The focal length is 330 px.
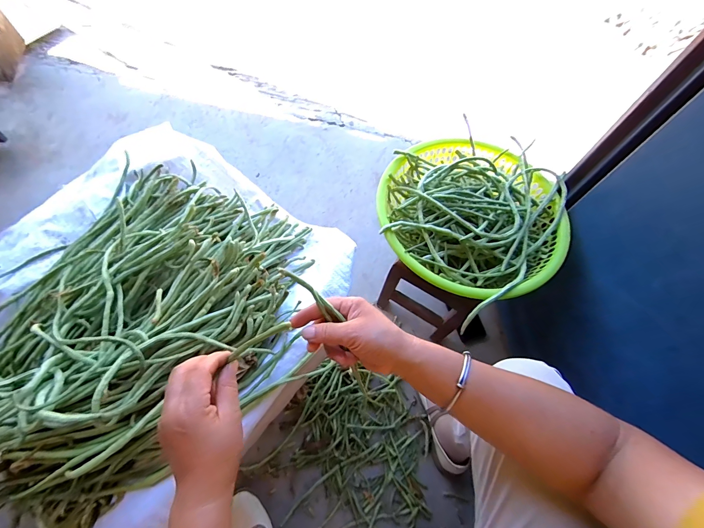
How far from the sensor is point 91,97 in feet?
3.824

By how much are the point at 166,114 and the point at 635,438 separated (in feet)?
4.682

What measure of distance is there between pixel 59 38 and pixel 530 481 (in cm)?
202.4

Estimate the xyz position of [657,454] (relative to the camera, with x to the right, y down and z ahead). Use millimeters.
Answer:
(272, 169, 295)

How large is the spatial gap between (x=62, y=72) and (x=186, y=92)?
1.478 ft

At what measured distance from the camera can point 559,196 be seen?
618mm

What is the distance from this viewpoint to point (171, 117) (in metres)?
1.158

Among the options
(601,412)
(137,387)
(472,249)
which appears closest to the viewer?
(601,412)

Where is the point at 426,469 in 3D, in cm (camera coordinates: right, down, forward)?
(16.7, 45.7, 73.8)

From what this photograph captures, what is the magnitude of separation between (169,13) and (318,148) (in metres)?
1.338

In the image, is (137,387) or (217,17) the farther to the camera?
(217,17)

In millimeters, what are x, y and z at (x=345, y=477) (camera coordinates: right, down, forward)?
(-13, 461, 720)

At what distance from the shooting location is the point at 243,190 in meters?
0.613

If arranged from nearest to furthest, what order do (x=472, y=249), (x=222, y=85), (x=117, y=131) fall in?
(x=472, y=249)
(x=117, y=131)
(x=222, y=85)

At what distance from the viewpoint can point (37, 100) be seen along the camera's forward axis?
1.144m

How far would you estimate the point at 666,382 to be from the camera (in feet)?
1.521

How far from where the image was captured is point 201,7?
1.730 m

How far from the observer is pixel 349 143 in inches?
45.15

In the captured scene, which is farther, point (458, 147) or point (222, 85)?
point (222, 85)

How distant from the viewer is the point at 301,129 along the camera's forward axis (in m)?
1.161

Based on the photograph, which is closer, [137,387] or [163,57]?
[137,387]

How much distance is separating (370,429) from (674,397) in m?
0.538

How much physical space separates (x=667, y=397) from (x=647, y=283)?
6.34 inches
